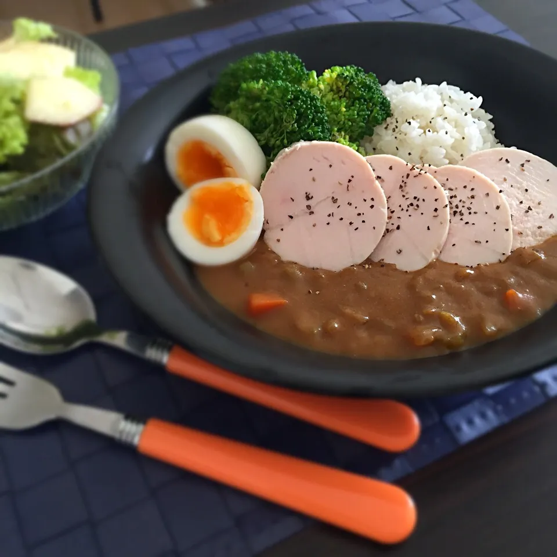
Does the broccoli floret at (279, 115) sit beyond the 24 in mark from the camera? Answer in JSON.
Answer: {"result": false}
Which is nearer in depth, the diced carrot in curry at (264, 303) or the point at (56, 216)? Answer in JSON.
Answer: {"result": "diced carrot in curry at (264, 303)"}
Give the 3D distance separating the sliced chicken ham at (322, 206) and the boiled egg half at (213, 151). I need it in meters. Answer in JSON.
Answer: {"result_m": 0.059}
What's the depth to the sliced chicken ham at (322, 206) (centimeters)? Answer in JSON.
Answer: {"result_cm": 36.5}
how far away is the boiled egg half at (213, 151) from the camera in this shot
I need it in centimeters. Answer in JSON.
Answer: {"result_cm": 37.8}
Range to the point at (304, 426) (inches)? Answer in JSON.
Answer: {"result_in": 12.3}
